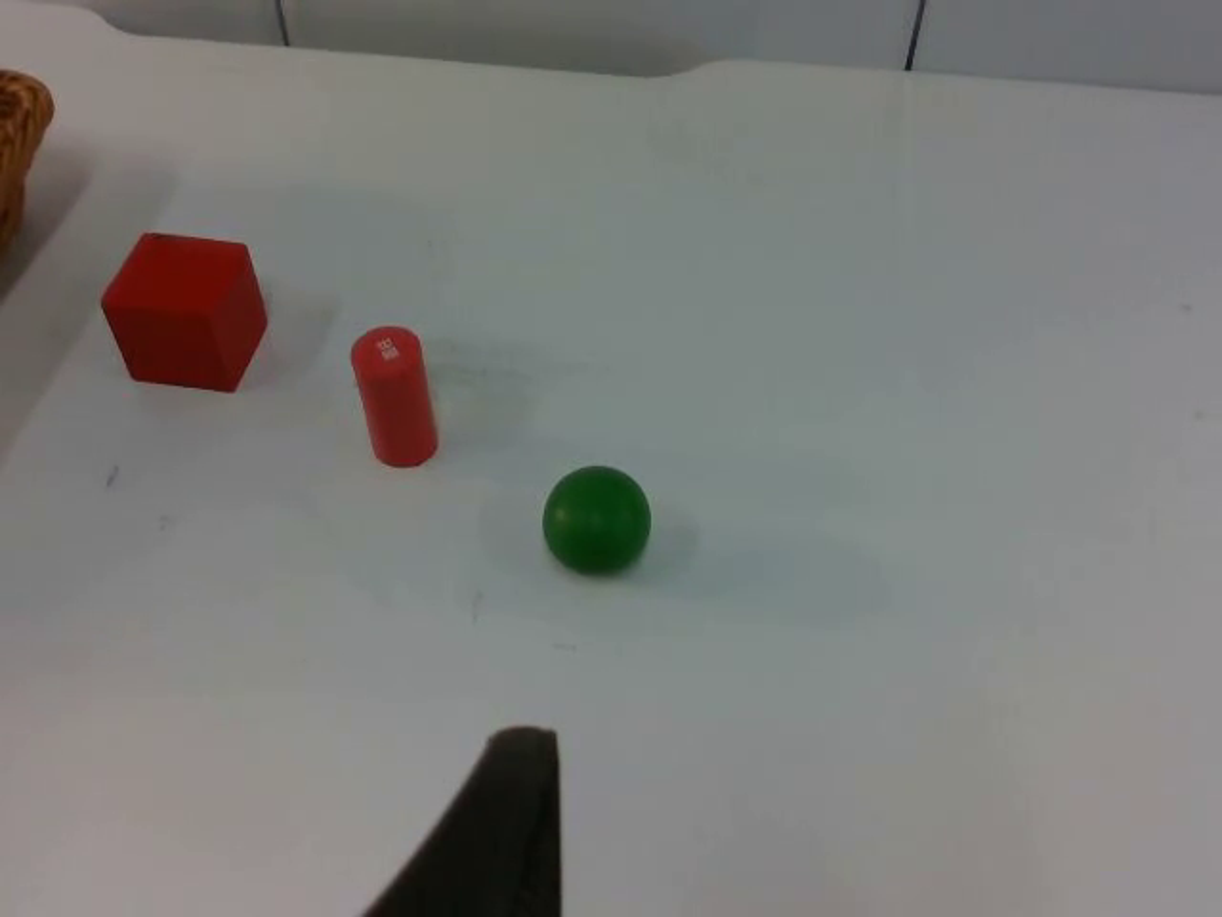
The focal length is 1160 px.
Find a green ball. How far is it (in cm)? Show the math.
Pixel: (596, 520)
Endpoints: (543, 521), (652, 521)
Apparent span = 652 - 543 = 109 px
True span ≈ 4.3 cm
Depth = focal length · true span / apparent span = 1160 · 4.3 / 109 = 45.8 cm
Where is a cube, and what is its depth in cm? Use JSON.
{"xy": [186, 312], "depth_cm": 50.4}
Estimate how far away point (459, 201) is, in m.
0.635
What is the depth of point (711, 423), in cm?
53.0
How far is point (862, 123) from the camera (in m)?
0.688
